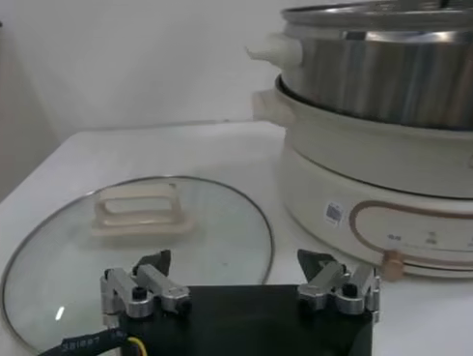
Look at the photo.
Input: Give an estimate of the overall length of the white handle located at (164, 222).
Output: ~90 millimetres
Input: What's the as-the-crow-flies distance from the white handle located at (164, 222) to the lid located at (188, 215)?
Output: ~27 millimetres
